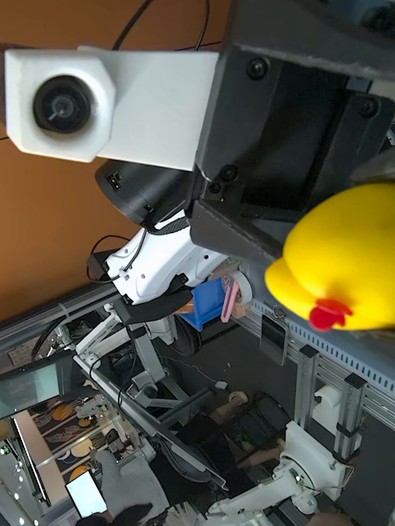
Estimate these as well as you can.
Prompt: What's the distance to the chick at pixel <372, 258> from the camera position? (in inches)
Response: 3

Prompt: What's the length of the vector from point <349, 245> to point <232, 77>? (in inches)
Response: 4

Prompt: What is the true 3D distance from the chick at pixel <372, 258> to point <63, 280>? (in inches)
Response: 26

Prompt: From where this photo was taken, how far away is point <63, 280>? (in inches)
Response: 27

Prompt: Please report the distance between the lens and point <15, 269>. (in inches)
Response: 24

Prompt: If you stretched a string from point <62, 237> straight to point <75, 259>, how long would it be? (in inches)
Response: 2

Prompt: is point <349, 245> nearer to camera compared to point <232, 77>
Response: yes

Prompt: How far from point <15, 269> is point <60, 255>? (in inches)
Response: 3

